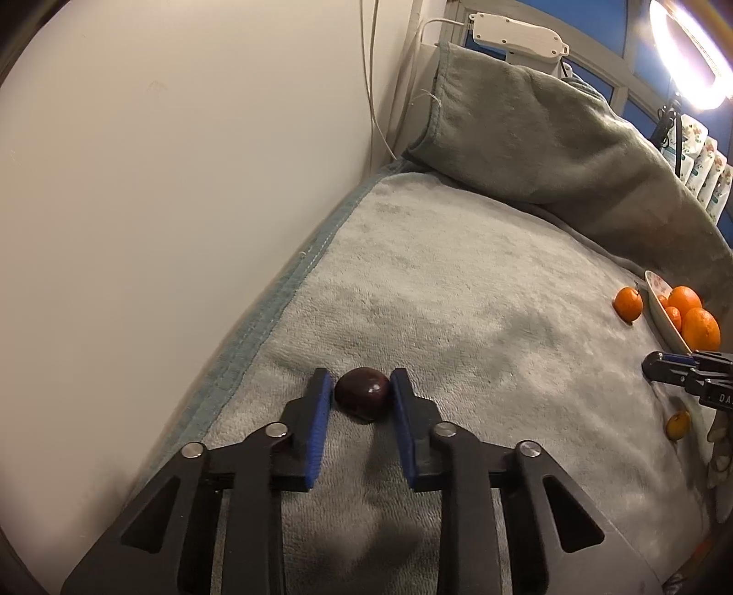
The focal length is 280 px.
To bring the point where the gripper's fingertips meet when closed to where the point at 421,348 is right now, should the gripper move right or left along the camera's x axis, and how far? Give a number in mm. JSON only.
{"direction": "right", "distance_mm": 30}

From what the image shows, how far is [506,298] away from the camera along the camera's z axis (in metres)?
0.173

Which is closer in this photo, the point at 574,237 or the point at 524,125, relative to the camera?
the point at 524,125

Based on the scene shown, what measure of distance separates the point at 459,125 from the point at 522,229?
137mm

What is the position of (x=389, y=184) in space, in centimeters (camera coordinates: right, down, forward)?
(2.9, -12.2, 26.8)

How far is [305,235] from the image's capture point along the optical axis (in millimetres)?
189

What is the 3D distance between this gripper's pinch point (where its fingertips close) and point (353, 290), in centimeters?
4.8

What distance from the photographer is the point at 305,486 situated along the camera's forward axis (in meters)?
0.064

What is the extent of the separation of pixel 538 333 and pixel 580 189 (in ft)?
0.853

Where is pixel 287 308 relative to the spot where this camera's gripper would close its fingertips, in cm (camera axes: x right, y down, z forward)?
(-3.6, -3.3, 0.6)

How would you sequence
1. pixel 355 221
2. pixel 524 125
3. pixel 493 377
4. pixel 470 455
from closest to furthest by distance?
pixel 470 455 → pixel 493 377 → pixel 355 221 → pixel 524 125

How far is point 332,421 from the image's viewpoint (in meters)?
0.101

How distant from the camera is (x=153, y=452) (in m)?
0.078

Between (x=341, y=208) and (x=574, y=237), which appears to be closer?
(x=341, y=208)

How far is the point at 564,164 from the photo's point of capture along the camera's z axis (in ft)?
0.817

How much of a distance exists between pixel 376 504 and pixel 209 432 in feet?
0.221

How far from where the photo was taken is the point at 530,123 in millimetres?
241

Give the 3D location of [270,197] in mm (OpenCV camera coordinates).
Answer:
(-45, -53, 129)

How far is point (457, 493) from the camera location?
52 millimetres

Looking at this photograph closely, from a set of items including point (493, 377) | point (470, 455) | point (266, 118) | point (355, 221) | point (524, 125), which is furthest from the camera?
point (524, 125)

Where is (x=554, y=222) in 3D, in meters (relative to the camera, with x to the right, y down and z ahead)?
(0.266, -0.112, 0.309)

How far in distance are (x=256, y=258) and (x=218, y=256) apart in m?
0.032

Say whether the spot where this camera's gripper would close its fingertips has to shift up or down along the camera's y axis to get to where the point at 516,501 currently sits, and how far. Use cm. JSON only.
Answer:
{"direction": "down", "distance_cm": 1.8}

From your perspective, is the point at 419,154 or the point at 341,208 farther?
the point at 419,154

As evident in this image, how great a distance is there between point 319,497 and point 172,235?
0.330ft

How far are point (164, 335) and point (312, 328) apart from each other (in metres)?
0.067

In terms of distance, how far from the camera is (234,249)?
11.3cm
